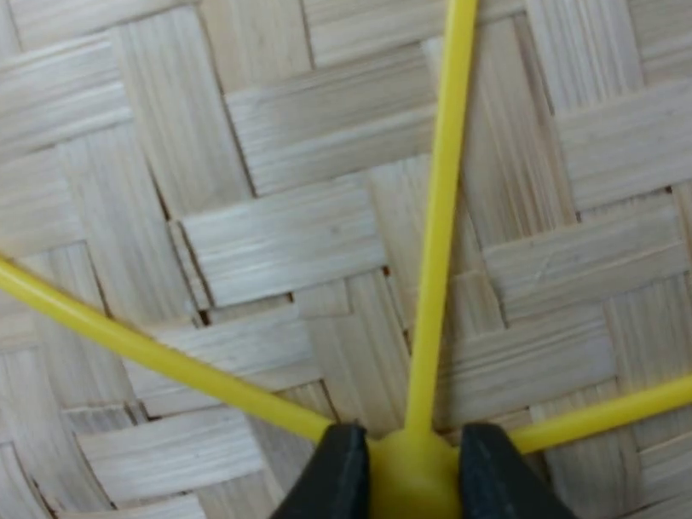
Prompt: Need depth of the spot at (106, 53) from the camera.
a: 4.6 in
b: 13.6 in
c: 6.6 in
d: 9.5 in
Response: a

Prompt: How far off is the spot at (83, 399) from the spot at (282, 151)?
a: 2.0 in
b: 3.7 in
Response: a

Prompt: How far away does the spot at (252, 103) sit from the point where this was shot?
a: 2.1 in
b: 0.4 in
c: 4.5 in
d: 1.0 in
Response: c

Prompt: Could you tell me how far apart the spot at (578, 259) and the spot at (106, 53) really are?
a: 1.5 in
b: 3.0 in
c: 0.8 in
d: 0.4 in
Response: b

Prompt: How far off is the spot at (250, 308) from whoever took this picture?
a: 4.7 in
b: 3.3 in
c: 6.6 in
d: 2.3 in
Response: a

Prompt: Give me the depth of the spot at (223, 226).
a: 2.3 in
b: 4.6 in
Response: b

